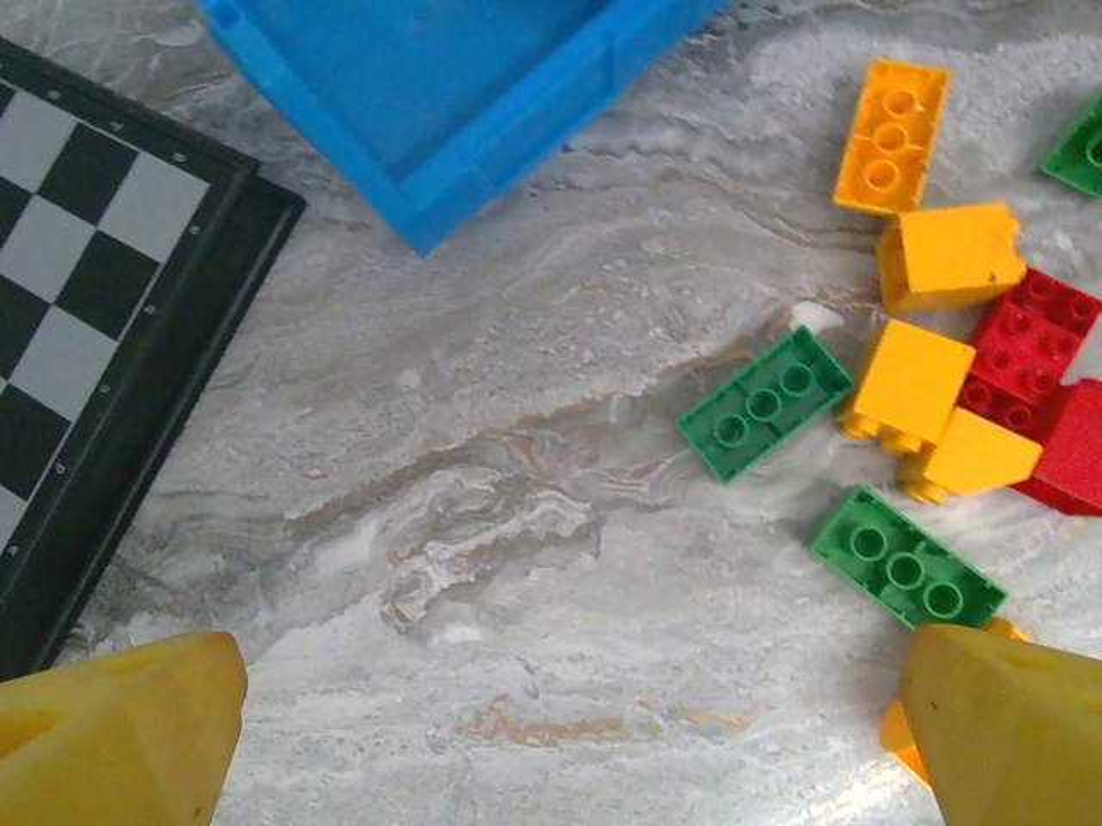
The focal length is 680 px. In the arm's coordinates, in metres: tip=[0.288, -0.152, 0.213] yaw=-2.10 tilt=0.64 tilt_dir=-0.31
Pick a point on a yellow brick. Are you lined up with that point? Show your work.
Yellow brick: at (904, 400)
Going straight down, the gripper lands at: (646, 580)
Gap right in the image ≈ 0.099 m
Gap up in the image ≈ 0.067 m
Image right, in the arm's axes = (cos(yaw), sin(yaw)) = (cos(-2.10), sin(-2.10)) = (-0.505, -0.863)
Image up, in the arm's axes = (-sin(yaw), cos(yaw)) = (0.863, -0.505)
Move = gap right · image right + gap up · image up = 0.099 · (-0.505, -0.863) + 0.067 · (0.863, -0.505) = (0.008, -0.119) m
New position = tip + move = (0.288, -0.152) + (0.008, -0.119) = (0.296, -0.271) m
Distance to move = √(0.008² + (-0.119)²) = 0.119 m
Lined up (within 0.02 m)? 0.119 ≥ 0.02, so no
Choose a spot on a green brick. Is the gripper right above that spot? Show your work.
Green brick: at (798, 379)
Going straight down, the gripper lands at: (646, 580)
Gap right in the image ≈ 0.063 m
Gap up in the image ≈ 0.080 m
Image right, in the arm's axes = (cos(yaw), sin(yaw)) = (cos(-2.10), sin(-2.10)) = (-0.505, -0.863)
Image up, in the arm's axes = (-sin(yaw), cos(yaw)) = (0.863, -0.505)
Move = gap right · image right + gap up · image up = 0.063 · (-0.505, -0.863) + 0.080 · (0.863, -0.505) = (0.037, -0.095) m
New position = tip + move = (0.288, -0.152) + (0.037, -0.095) = (0.325, -0.247) m
Distance to move = √(0.037² + (-0.095)²) = 0.102 m
Lined up (within 0.02 m)? 0.102 ≥ 0.02, so no
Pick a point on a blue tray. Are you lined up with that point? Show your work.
Blue tray: at (434, 102)
Going straight down, the gripper lands at: (646, 580)
Gap right in the image ≈ -0.095 m
Gap up in the image ≈ 0.226 m
Image right, in the arm's axes = (cos(yaw), sin(yaw)) = (cos(-2.10), sin(-2.10)) = (-0.505, -0.863)
Image up, in the arm's axes = (-sin(yaw), cos(yaw)) = (0.863, -0.505)
Move = gap right · image right + gap up · image up = -0.095 · (-0.505, -0.863) + 0.226 · (0.863, -0.505) = (0.243, -0.032) m
New position = tip + move = (0.288, -0.152) + (0.243, -0.032) = (0.531, -0.184) m
Distance to move = √(0.243² + (-0.032)²) = 0.245 m
Lined up (within 0.02 m)? 0.245 ≥ 0.02, so no
